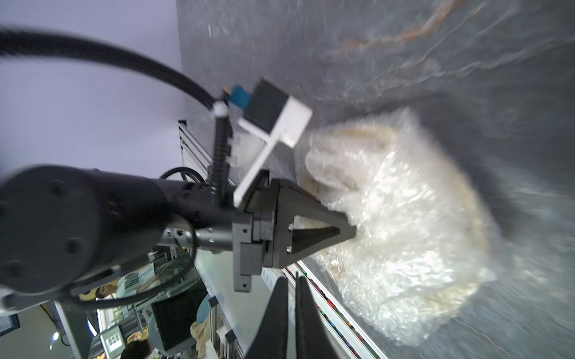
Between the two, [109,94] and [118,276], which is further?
[109,94]

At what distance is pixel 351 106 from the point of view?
171 millimetres

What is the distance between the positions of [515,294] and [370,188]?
10.1 centimetres

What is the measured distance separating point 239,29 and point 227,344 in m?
0.750

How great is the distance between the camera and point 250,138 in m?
0.157

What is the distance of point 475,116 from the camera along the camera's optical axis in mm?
117

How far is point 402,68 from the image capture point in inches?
5.45

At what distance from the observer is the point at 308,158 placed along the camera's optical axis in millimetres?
170

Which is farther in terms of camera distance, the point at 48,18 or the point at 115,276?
the point at 48,18

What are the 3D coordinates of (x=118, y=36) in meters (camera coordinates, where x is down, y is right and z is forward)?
(-0.258, -0.331, 0.397)

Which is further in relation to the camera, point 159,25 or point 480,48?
point 159,25

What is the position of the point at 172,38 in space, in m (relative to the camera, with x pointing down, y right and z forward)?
(-0.286, -0.251, 0.445)

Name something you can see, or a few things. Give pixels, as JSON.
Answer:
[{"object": "round cream plate", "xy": [367, 132]}]

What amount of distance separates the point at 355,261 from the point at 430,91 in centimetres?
13.3

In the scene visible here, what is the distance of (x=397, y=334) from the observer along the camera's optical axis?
0.530 feet

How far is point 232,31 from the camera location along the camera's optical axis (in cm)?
27.4

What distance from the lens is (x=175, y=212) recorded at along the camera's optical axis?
160 millimetres

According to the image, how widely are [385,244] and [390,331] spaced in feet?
0.245
